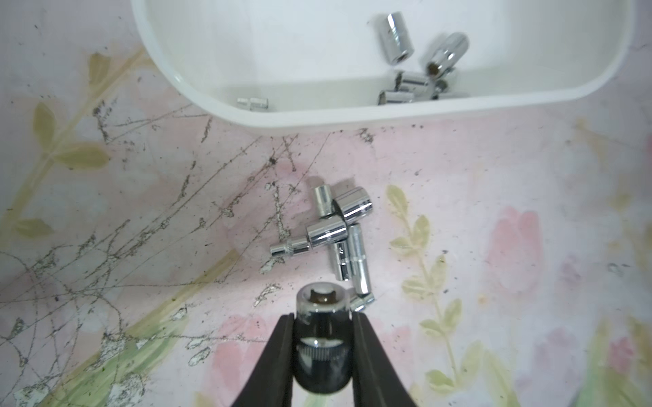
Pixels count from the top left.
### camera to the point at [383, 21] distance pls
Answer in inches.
Looking through the camera, the point at [383, 21] is about 6.4 in away.

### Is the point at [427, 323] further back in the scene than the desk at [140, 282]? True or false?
true

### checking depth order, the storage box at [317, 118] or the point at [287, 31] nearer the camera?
Out of the storage box at [317, 118] and the point at [287, 31], closest to the camera is the storage box at [317, 118].

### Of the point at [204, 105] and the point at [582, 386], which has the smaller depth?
Depth-wise, of the point at [204, 105] and the point at [582, 386], the nearer is the point at [204, 105].

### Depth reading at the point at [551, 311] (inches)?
The point at [551, 311] lies at roughly 7.5 in from the camera.

